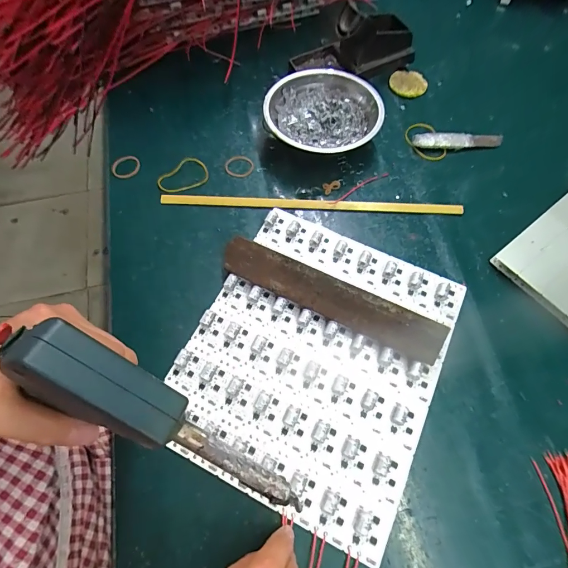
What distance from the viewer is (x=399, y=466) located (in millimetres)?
269

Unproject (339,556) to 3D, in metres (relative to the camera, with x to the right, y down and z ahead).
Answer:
(0.038, 0.189, 0.245)

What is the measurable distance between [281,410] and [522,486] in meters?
0.19

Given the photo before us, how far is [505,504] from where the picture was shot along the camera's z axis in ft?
0.85

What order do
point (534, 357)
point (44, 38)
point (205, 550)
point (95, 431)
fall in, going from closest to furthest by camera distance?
point (95, 431), point (205, 550), point (534, 357), point (44, 38)

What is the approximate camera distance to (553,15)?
0.54m

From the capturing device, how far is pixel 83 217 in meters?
1.28

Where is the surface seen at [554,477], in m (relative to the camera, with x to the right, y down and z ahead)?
(0.206, 0.147, 0.269)

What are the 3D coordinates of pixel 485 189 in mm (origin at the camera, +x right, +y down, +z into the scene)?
(218, -102, 382)

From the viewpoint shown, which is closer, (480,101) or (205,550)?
(205,550)

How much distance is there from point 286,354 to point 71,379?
6.59 inches

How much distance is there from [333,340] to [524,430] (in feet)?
0.54

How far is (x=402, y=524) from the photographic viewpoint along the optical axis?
255mm

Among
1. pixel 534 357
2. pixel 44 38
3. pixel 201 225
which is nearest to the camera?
pixel 534 357

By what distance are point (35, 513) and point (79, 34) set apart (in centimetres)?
46.9

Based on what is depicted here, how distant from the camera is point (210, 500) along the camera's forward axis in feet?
0.85

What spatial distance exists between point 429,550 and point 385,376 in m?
0.12

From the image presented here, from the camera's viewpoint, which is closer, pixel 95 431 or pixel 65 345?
pixel 65 345

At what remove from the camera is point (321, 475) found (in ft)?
0.87

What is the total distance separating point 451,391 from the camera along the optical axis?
293 millimetres

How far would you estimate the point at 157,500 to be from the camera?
260 millimetres

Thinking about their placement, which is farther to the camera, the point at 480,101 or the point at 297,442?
the point at 480,101

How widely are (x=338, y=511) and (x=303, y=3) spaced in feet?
1.98
